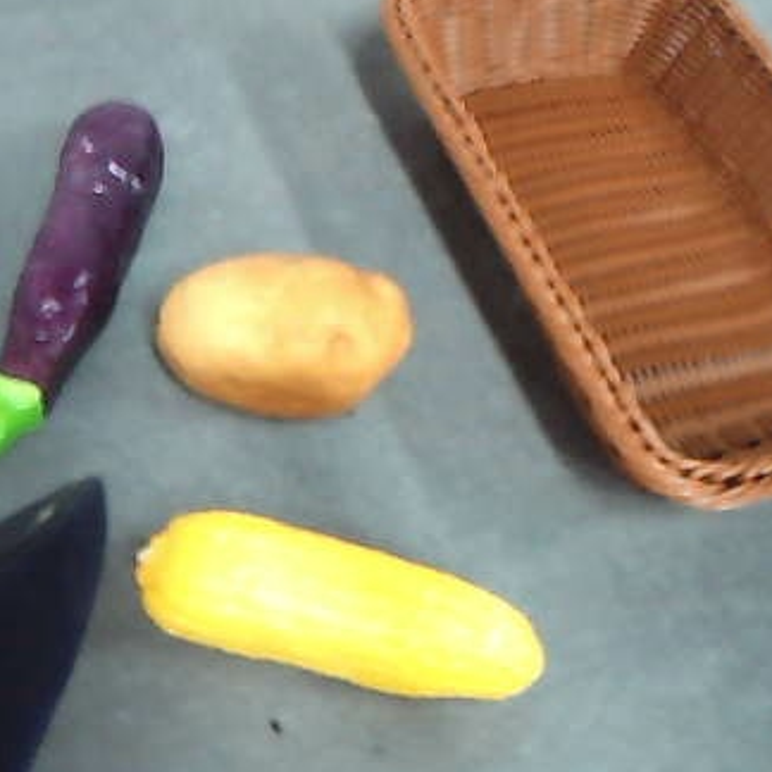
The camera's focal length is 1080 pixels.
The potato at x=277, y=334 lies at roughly 38.2 cm from the camera.
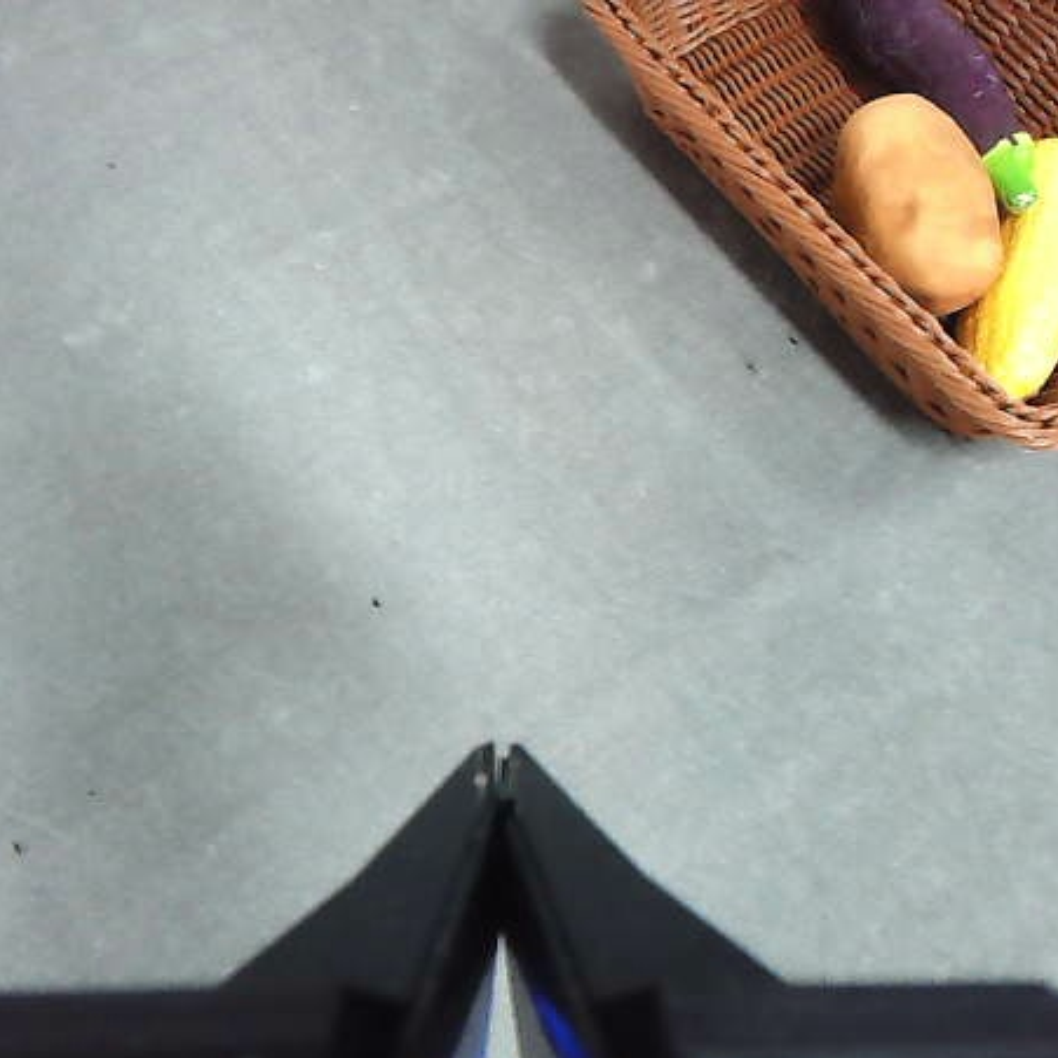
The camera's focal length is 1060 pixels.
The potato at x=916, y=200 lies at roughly 42.1 cm from the camera.
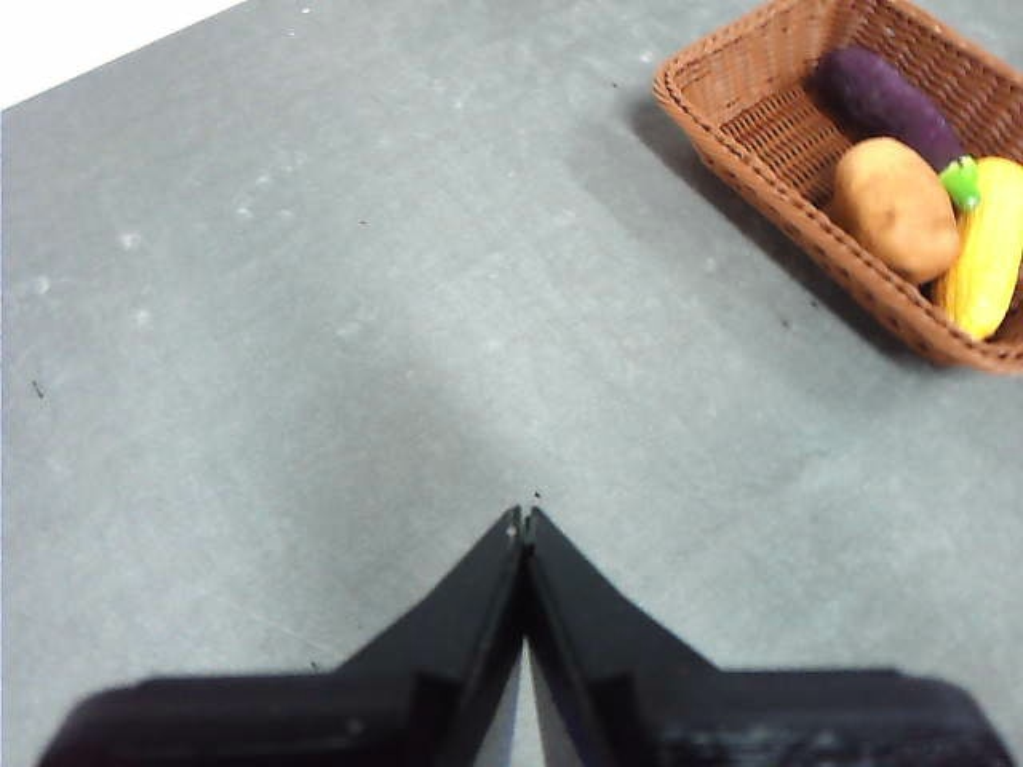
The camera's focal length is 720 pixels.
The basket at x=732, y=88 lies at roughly 52.1 cm from the camera.
